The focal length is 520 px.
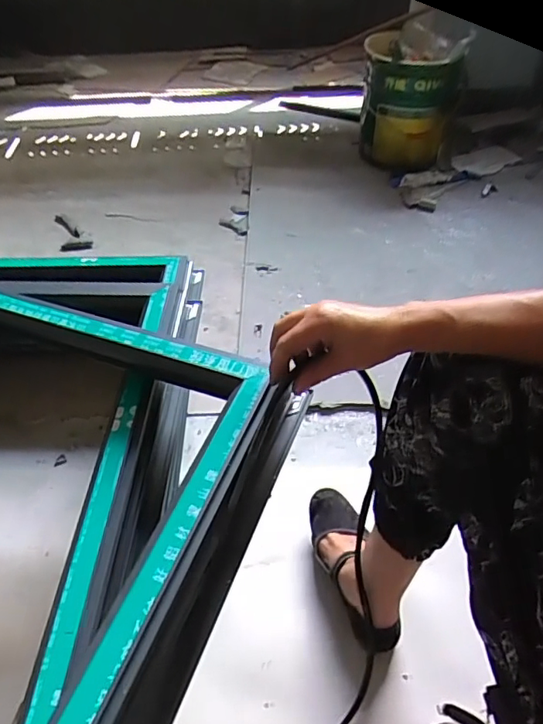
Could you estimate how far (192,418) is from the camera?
1.088 metres

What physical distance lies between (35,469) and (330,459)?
0.579 m

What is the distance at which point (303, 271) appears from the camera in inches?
54.22

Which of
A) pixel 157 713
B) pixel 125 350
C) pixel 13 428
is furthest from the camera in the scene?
pixel 13 428

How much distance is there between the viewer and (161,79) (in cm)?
215.7

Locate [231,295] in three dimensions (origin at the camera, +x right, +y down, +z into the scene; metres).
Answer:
(-0.101, -0.167, 1.327)

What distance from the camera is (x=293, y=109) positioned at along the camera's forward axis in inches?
76.94

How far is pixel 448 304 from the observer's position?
476mm

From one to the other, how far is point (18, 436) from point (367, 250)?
0.955 meters

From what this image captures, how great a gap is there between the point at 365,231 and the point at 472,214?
0.318 metres

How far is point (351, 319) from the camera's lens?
0.479 meters

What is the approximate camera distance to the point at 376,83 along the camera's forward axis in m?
1.425

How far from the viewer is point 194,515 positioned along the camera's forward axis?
1.447 feet

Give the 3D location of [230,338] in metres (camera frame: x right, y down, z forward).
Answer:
(-0.099, -0.056, 1.250)

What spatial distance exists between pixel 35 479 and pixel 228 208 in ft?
3.198

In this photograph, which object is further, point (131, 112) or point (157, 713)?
point (131, 112)

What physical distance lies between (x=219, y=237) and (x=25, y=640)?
1.074m

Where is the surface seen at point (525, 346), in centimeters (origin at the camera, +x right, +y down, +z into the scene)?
(22.9, -1.4, 47.4)

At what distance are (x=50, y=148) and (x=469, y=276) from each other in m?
1.601

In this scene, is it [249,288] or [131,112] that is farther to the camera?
[131,112]

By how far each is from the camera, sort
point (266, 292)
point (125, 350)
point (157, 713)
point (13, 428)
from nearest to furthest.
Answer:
1. point (157, 713)
2. point (125, 350)
3. point (13, 428)
4. point (266, 292)

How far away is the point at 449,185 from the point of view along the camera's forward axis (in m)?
1.588

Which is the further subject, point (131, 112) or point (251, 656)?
point (131, 112)
